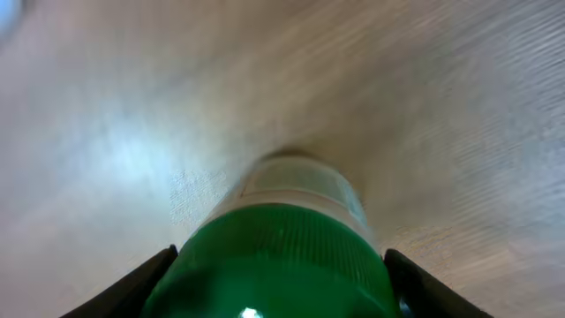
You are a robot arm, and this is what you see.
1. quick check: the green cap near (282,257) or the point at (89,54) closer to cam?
The green cap near (282,257).
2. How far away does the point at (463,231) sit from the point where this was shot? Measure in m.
About 0.137 metres.
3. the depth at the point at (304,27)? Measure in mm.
About 126 millimetres.
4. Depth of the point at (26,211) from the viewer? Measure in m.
About 0.170 metres.
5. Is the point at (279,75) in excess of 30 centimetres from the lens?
No.
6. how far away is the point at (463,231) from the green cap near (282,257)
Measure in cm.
About 11.5 centimetres.
